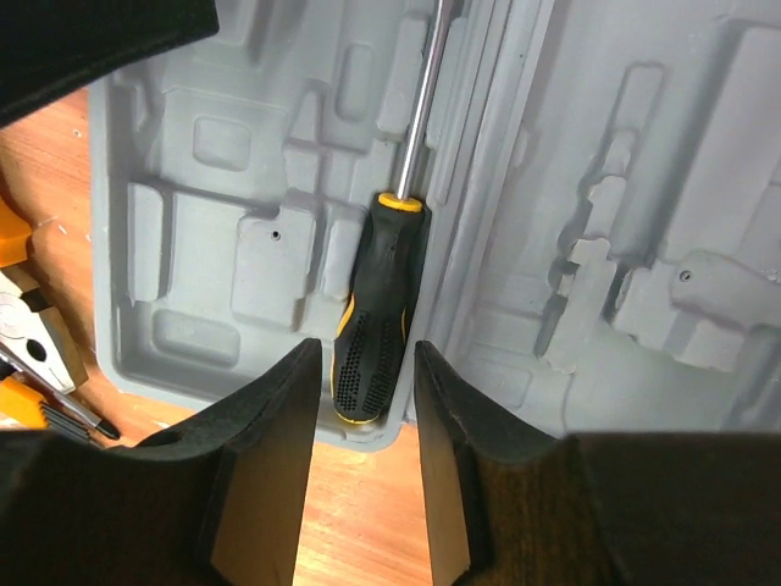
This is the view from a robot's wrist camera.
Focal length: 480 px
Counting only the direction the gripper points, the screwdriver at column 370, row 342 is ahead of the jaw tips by 0.8 centimeters.
